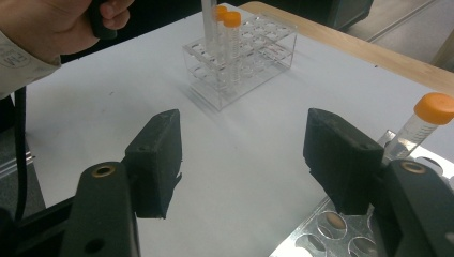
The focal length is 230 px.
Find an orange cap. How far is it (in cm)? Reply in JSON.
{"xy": [434, 108], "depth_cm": 14.9}
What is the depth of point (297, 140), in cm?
29.7
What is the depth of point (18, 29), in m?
0.21
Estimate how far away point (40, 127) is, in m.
0.34
